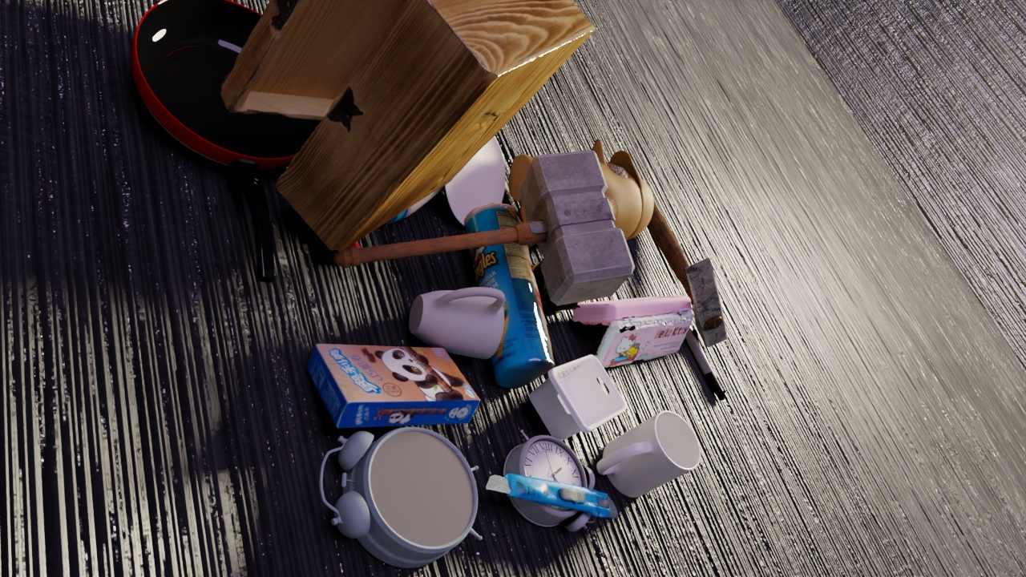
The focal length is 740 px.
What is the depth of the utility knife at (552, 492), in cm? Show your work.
Edges: (488, 479), (616, 507)
Real size across the line of sight ≈ 13.4 cm
Size in pixels = √((616 − 488)² + (507 − 479)²) = 131 px
Depth = focal length × real size / size in pixels = 740 × 13.4 / 131 = 75.7 cm
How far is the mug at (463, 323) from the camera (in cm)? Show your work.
Edges: (408, 323), (505, 323)
Real size across the line of sight ≈ 10.6 cm
Size in pixels = 505 − 408 = 97 px
Depth = focal length × real size / size in pixels = 740 × 10.6 / 97 = 80.9 cm
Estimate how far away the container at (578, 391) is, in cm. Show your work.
Edges: (540, 418), (610, 377)
Real size across the line of sight ≈ 9.6 cm
Size in pixels = √((610 − 540)² + (418 − 377)²) = 81 px
Depth = focal length × real size / size in pixels = 740 × 9.6 / 81 = 87.7 cm
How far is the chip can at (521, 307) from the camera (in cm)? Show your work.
Edges: (490, 204), (526, 384)
Real size across the line of sight ≈ 22.4 cm
Size in pixels = √((526 − 490)² + (384 − 204)²) = 184 px
Depth = focal length × real size / size in pixels = 740 × 22.4 / 184 = 90.1 cm
